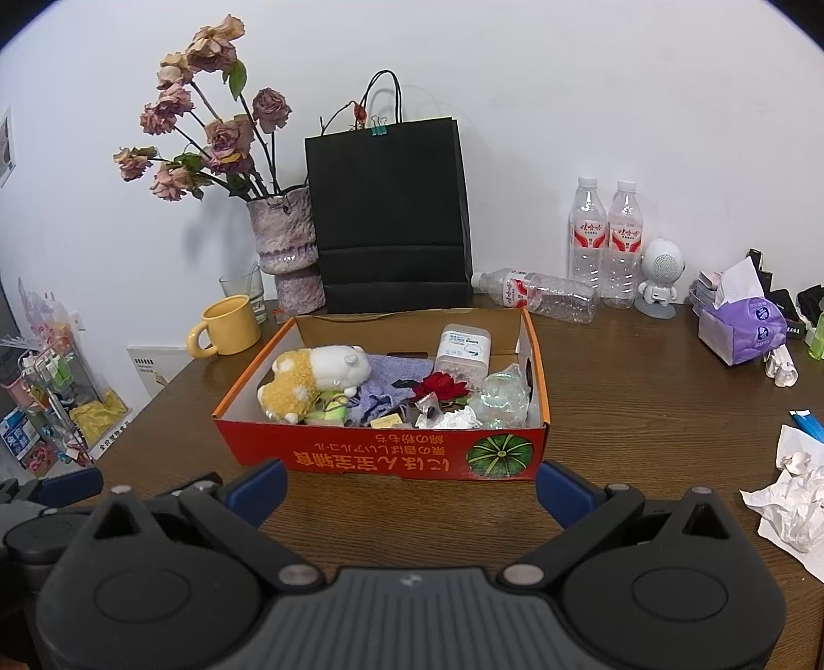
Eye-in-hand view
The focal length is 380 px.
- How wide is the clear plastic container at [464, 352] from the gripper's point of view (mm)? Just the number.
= 62
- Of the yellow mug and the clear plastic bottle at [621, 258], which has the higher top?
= clear plastic bottle
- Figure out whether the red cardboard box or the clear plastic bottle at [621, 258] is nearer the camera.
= red cardboard box
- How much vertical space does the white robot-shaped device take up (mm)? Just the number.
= 127
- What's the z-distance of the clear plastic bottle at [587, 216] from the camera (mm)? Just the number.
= 547
